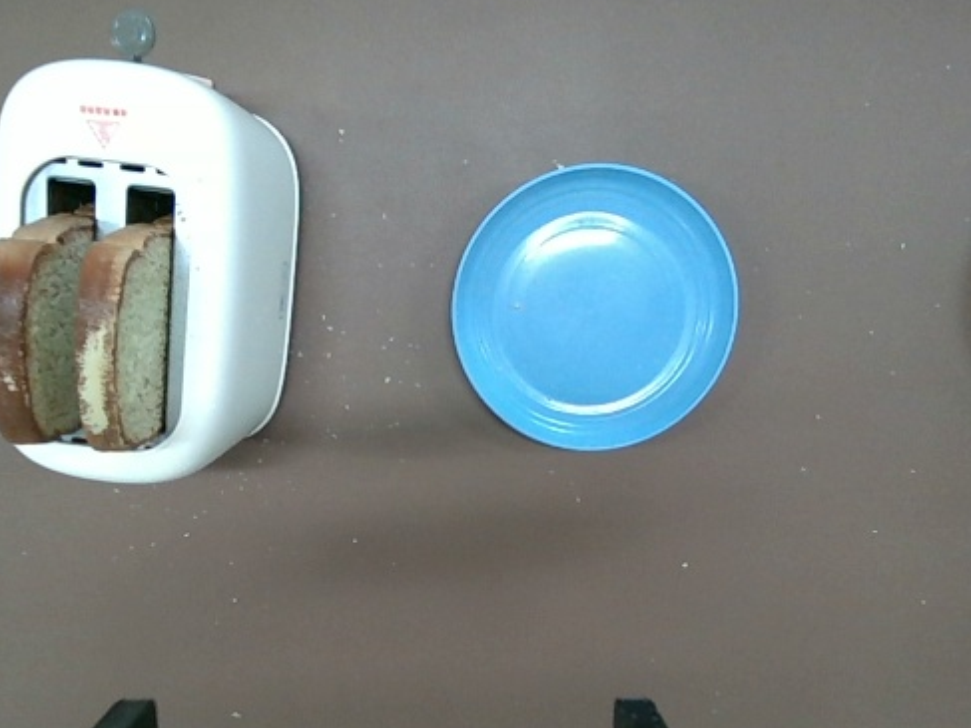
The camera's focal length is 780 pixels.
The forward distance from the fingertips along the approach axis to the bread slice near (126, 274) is 19.0 centimetres.
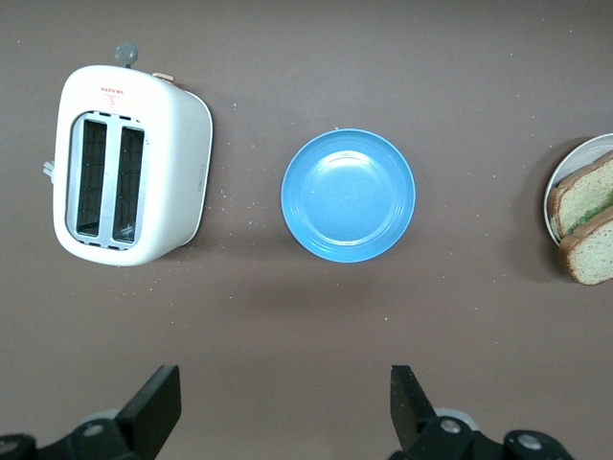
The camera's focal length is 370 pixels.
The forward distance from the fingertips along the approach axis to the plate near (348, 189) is 40.9 centimetres.
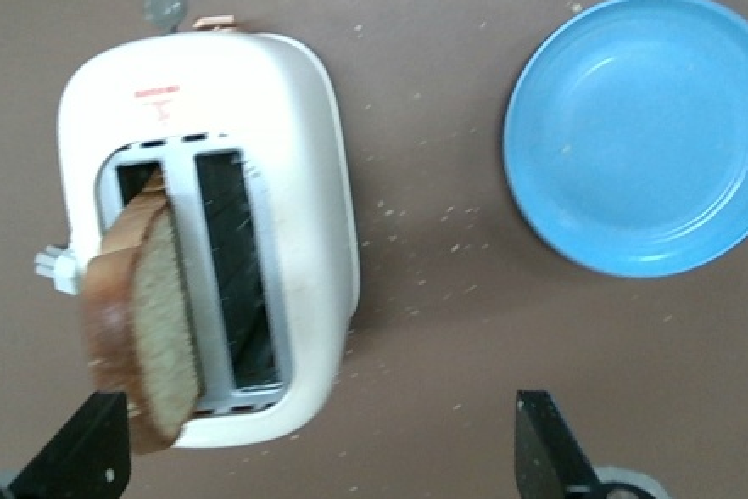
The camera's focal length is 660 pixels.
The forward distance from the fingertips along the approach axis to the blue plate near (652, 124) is 31.0 centimetres.
